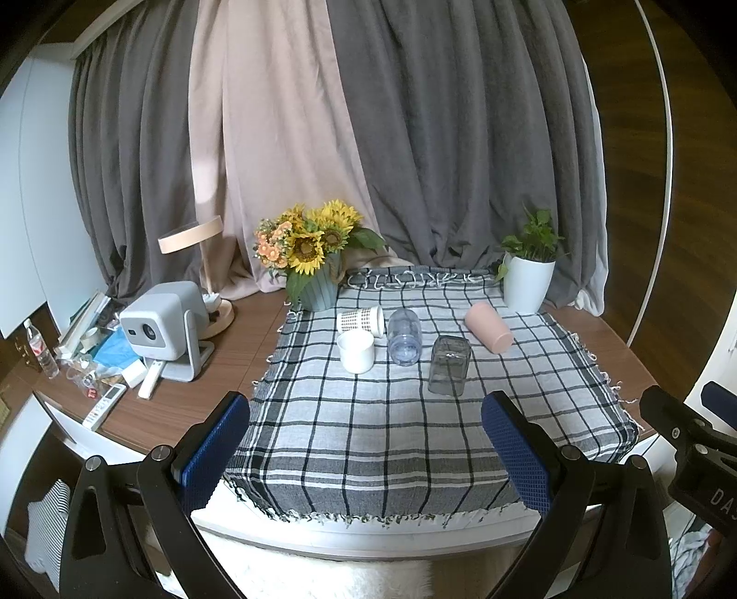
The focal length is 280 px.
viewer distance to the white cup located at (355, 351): 49.4 cm.
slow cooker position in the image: Slow cooker not visible.
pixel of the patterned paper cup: (359, 319)
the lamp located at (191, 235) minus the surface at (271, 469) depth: 18.1 cm.
